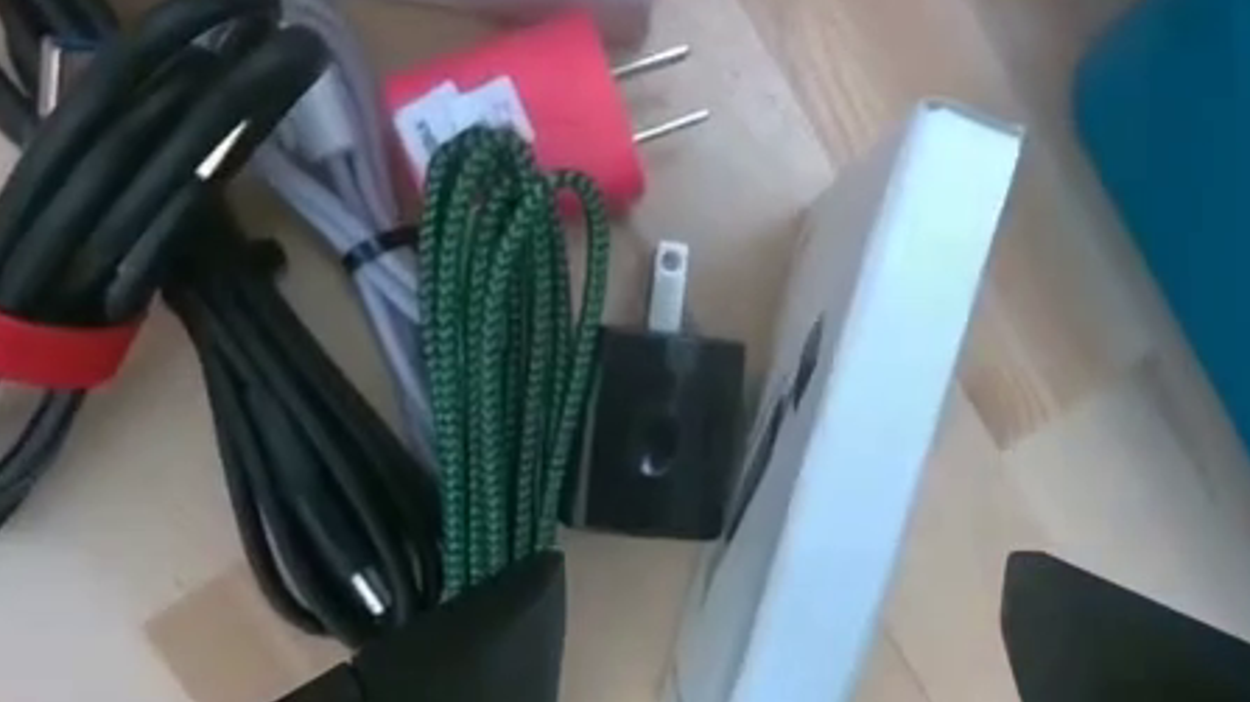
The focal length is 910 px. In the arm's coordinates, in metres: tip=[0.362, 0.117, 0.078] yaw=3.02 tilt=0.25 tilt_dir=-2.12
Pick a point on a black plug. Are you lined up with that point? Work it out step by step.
Black plug: at (647, 490)
Spot straight below the gripper: (777, 563)
Gap right in the picture ≈ -0.014 m
Gap up in the picture ≈ 0.000 m
Picture right, in the arm's axes = (cos(yaw), sin(yaw)) = (cos(3.02), sin(3.02)) = (-0.993, 0.121)
Picture up, in the arm's axes = (-sin(yaw), cos(yaw)) = (-0.121, -0.993)
Move = gap right · picture right + gap up · picture up = -0.014 · (-0.993, 0.121) + 0.000 · (-0.121, -0.993) = (0.014, -0.002) m
Goal = tip + move = (0.362, 0.117) + (0.014, -0.002) = (0.376, 0.115) m
Distance to move = √(0.014² + (-0.002)²) = 0.014 m
Lined up (within 0.02 m)? 0.014 < 0.02, so yes
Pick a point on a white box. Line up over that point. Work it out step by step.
White box: at (901, 227)
Spot straight below the gripper: (777, 563)
Gap right in the picture ≈ 0.016 m
Gap up in the picture ≈ 0.043 m
Picture right, in the arm's axes = (cos(yaw), sin(yaw)) = (cos(3.02), sin(3.02)) = (-0.993, 0.121)
Picture up, in the arm's axes = (-sin(yaw), cos(yaw)) = (-0.121, -0.993)
Move = gap right · picture right + gap up · picture up = 0.016 · (-0.993, 0.121) + 0.043 · (-0.121, -0.993) = (-0.021, -0.041) m
Goal = tip + move = (0.362, 0.117) + (-0.021, -0.041) = (0.341, 0.076) m
Distance to move = √((-0.021)² + (-0.041)²) = 0.046 m
Lined up to begin with (within 0.02 m)? 0.046 ≥ 0.02, so no
